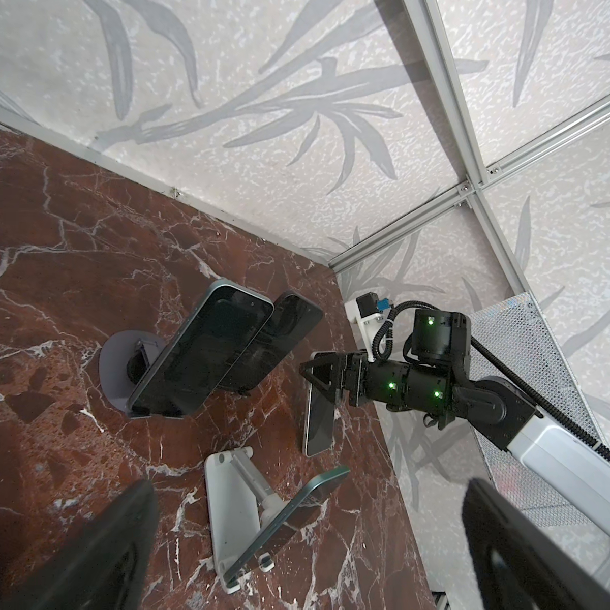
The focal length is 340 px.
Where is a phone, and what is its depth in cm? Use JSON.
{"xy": [178, 382], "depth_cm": 31.5}
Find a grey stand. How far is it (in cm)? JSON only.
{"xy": [120, 346], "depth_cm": 35.4}
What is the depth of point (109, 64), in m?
0.367
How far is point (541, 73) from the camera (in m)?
0.552
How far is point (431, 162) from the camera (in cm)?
68.1
